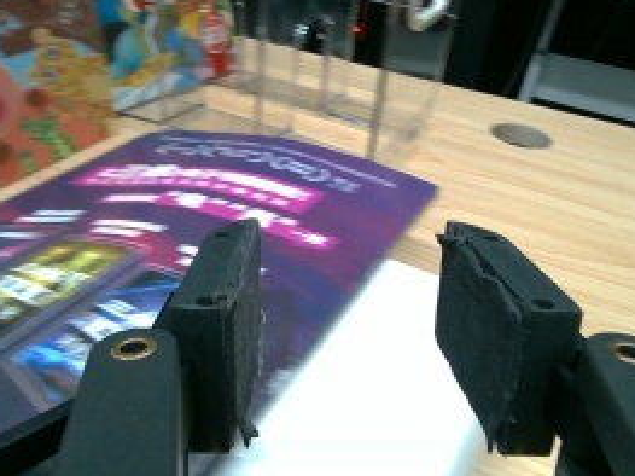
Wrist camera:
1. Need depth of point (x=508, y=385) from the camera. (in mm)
Approximately 76mm.
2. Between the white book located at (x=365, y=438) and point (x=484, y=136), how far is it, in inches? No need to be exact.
Approximately 13in.
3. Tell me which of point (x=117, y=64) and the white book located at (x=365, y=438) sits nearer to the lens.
The white book located at (x=365, y=438).
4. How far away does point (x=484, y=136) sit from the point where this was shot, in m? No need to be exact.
Approximately 0.43m.
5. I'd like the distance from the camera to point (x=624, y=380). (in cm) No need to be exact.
Approximately 6cm.
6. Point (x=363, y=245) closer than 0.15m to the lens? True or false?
False.
